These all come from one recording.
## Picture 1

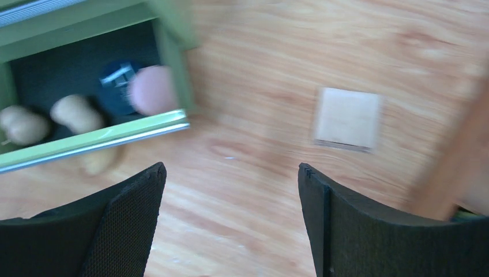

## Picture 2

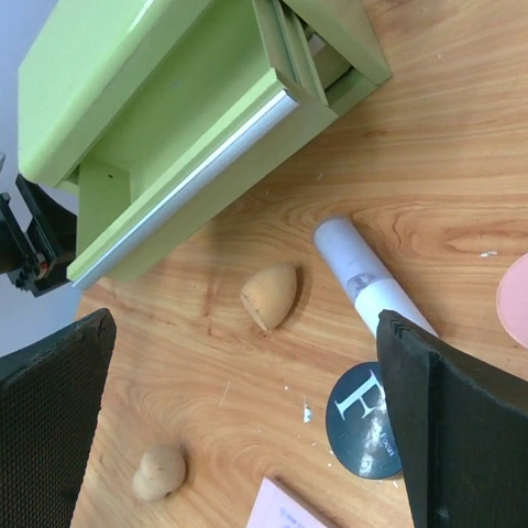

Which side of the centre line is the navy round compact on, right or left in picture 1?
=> left
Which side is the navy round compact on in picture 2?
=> right
